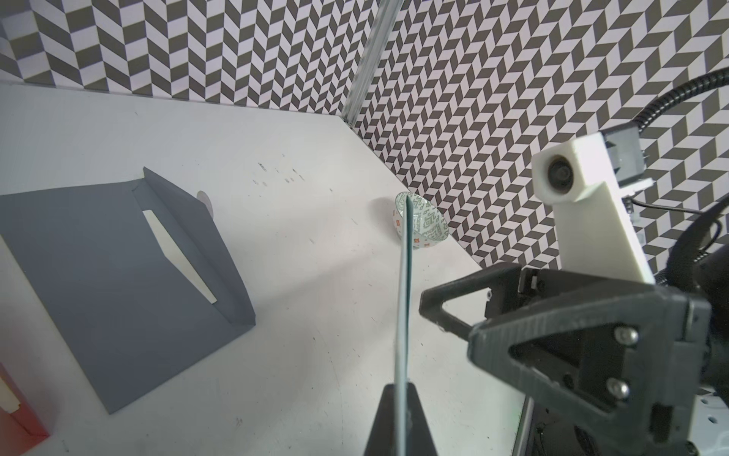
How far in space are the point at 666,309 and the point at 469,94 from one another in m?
0.563

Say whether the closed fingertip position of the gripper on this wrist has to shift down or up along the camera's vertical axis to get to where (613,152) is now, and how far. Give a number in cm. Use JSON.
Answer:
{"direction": "up", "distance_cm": 9.8}

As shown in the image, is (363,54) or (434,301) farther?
(363,54)

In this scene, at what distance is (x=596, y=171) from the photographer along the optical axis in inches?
5.33

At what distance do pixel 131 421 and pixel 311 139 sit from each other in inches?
19.54

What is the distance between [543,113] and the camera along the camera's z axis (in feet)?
1.605

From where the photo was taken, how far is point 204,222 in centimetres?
26.5

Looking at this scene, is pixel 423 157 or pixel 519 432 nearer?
pixel 519 432

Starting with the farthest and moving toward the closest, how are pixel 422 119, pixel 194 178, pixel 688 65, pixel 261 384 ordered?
pixel 422 119, pixel 688 65, pixel 194 178, pixel 261 384

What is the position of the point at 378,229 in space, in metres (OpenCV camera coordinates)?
(-0.015, -0.027, 0.478)

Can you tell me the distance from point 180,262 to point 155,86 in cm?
32.5

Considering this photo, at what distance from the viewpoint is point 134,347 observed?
21.6 cm

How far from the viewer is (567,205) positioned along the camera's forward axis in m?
0.159

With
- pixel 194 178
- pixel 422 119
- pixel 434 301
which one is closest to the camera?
pixel 434 301

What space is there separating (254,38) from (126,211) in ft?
1.195

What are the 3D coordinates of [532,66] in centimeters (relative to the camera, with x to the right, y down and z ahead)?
(27.4, -31.7, 48.0)

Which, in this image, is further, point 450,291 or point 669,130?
point 669,130

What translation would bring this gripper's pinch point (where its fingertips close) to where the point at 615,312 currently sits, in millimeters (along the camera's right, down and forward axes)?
(93, -25, 9)

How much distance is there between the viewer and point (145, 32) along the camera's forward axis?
1.195 ft

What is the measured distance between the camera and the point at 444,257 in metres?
0.528

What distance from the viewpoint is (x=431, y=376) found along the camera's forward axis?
0.340 meters

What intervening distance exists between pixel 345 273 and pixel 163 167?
0.277m

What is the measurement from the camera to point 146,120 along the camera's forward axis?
1.231 ft

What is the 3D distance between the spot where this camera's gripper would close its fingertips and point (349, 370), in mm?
219

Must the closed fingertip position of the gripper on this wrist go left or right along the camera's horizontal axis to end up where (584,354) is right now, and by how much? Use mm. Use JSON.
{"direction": "right", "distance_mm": 90}

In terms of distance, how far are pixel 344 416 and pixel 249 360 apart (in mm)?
109

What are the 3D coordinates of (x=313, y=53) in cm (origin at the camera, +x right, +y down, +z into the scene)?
(-16.0, -38.9, 55.0)
